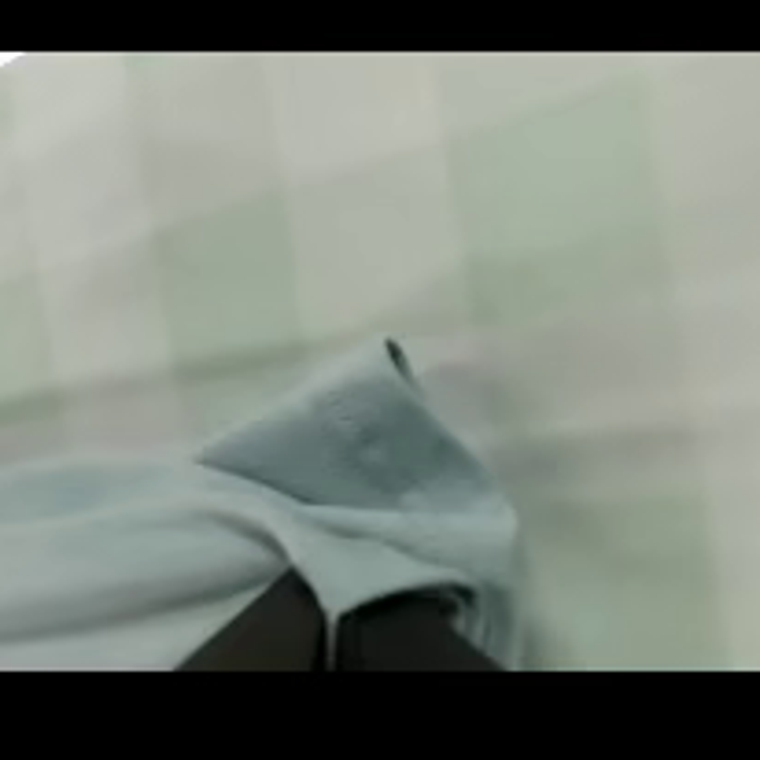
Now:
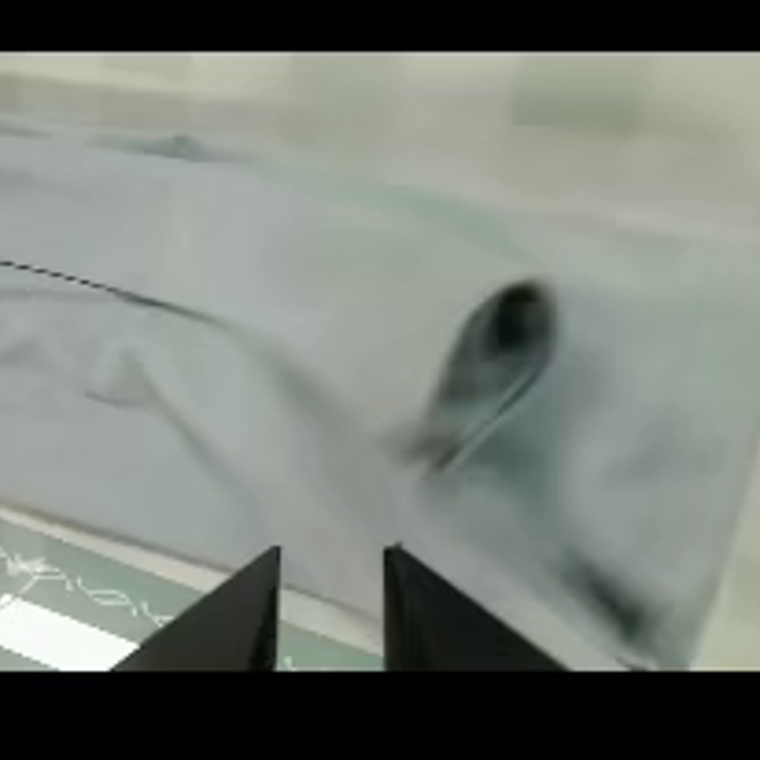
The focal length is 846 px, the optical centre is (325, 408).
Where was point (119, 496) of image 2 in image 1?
out of view
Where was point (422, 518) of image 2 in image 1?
out of view
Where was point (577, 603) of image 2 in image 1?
out of view
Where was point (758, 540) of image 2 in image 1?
out of view
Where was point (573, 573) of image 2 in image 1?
out of view
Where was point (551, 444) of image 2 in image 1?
out of view
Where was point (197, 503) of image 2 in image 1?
out of view
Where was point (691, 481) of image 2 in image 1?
out of view
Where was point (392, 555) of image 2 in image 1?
on the gripper
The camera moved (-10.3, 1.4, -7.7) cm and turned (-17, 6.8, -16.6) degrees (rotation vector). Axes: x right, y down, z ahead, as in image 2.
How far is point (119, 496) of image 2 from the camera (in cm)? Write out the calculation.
Same point in image 1: out of view, so can't triangulate
Depth ≈ 35.9 cm
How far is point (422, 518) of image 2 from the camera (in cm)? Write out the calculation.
Same point in image 1: out of view, so can't triangulate
Depth ≈ 30.4 cm
